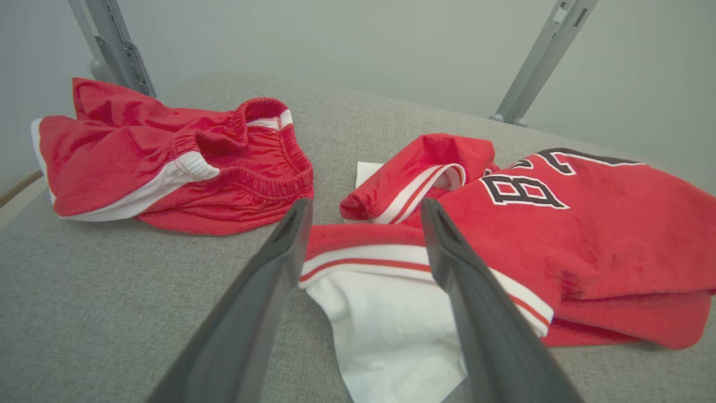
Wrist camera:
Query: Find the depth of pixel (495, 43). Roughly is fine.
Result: Approximately 59 cm
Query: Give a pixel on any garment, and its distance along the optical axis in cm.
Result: (588, 224), 19 cm
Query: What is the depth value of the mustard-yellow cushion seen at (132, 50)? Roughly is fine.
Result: No mustard-yellow cushion in this image
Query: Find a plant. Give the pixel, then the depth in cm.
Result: Plant not visible
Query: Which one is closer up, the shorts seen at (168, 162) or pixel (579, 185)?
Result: The shorts seen at (168, 162)
